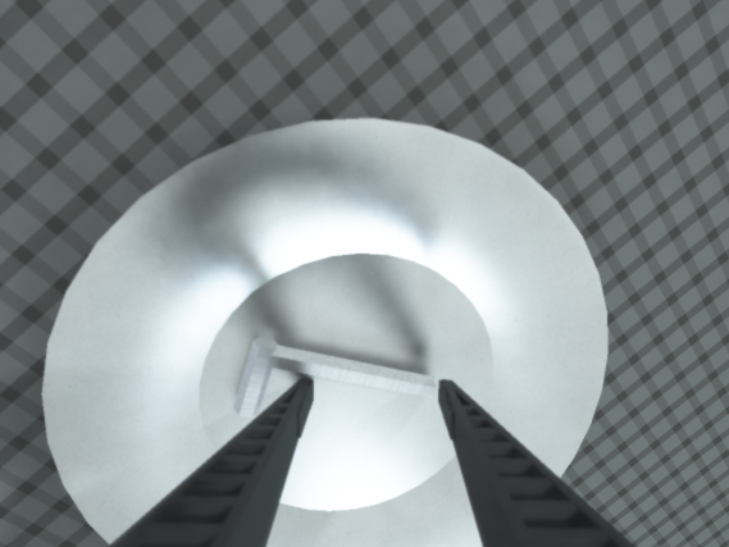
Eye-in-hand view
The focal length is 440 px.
distance from the plate at pixel x=341, y=283 to the hex key at pixel x=318, y=365 is roughly 2.7 centimetres
distance from point x=650, y=132 to point x=688, y=149 is roughly 1.8 centimetres
distance from point x=704, y=145 to point x=538, y=393 is roughly 10.8 centimetres
distance from point x=578, y=192 to point x=661, y=171 is roughly 3.3 centimetres
Seen from the camera, the hex key at pixel x=318, y=365 lies at a depth of 14.3 centimetres.
The camera is separated from point x=704, y=145 by 15.6 centimetres.
From the look of it, the plate at pixel x=341, y=283 is 14.3 centimetres from the camera.
